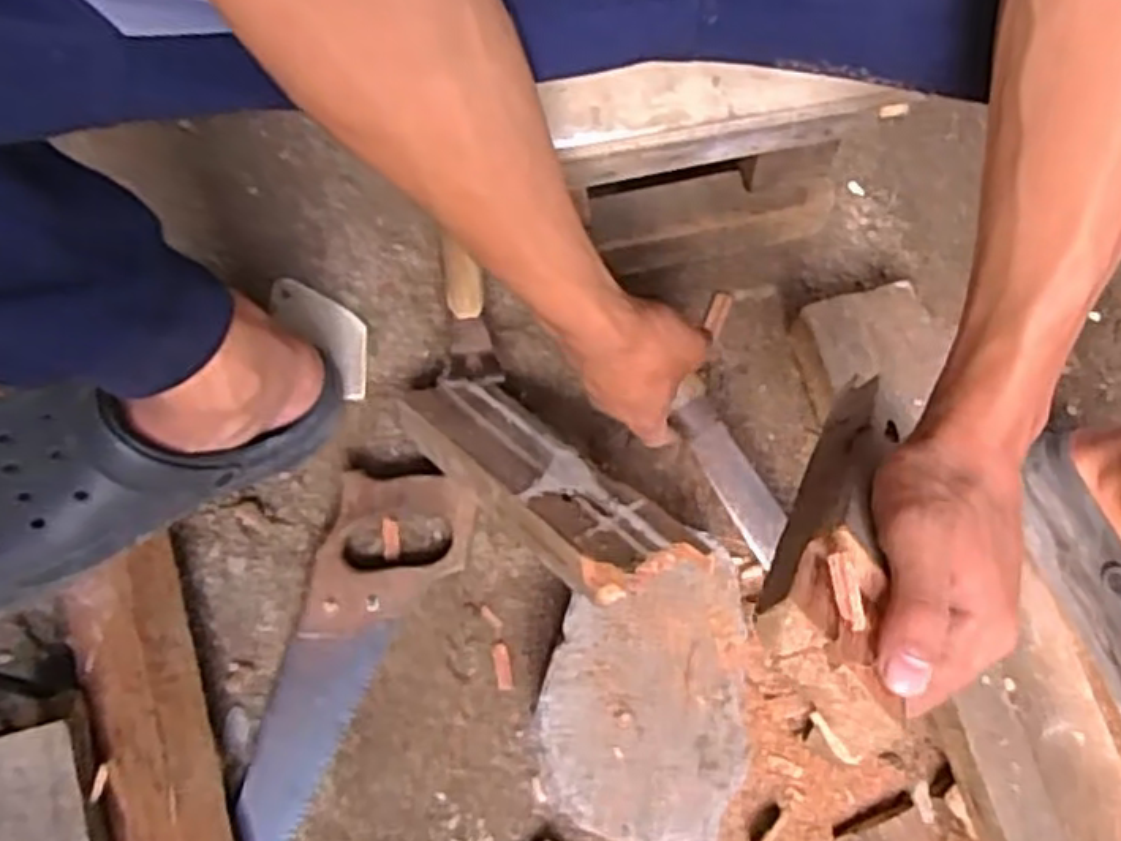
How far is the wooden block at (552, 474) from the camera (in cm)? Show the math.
Endpoints: (410, 386), (645, 567)
Actual size ≈ 18.5 cm
Size in pixels = √((645 − 410)² + (567 − 386)²) = 297 px
Focal length ≈ 1000 px
Depth = focal length × actual size / size in pixels = 1000 × 18.5 / 297 = 62.3 cm
